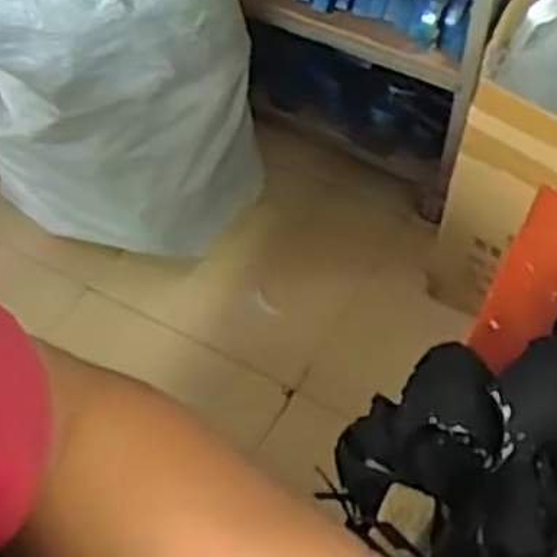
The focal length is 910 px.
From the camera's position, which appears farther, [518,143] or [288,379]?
[288,379]

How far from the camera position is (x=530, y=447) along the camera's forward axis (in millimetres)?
525

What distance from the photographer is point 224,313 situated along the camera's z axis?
6.017ft

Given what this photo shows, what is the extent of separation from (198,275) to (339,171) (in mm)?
370

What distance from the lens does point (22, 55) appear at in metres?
1.60

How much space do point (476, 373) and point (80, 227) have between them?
1392 millimetres

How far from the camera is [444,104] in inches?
72.55

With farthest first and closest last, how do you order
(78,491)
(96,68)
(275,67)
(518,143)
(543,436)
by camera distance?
(275,67)
(96,68)
(518,143)
(543,436)
(78,491)

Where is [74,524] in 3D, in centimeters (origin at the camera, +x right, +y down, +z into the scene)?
(-8.8, 10.6, 40.6)

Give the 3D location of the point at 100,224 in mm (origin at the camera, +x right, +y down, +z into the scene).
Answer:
(-343, -104, 1766)

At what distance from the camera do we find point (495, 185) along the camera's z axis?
1541 millimetres

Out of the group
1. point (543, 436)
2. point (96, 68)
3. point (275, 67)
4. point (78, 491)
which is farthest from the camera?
point (275, 67)

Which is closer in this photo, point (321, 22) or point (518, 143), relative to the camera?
point (518, 143)

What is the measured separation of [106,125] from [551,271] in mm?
1099

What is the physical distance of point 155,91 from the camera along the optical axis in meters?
1.60

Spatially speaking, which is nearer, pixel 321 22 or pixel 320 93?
pixel 321 22

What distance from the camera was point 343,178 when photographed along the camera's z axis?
6.272ft

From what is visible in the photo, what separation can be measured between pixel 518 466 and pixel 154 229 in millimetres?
1280

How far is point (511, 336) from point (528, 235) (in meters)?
0.10

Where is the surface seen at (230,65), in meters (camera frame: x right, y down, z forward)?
(-0.090, -0.401, 1.696)

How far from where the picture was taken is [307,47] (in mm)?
1821

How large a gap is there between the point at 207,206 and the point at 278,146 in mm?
296

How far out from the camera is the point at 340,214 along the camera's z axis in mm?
1867
